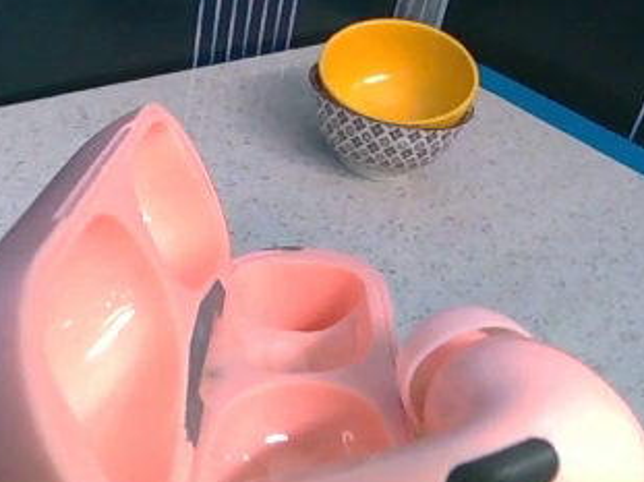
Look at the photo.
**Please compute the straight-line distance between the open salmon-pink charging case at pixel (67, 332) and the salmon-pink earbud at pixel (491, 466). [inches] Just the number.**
1.3

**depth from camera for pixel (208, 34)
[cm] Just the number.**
67.6

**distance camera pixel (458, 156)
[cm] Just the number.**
64.0

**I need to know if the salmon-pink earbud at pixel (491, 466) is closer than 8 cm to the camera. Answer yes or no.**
Yes

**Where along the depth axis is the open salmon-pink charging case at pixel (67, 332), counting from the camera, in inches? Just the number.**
2.4

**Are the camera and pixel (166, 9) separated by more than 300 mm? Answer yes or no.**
Yes

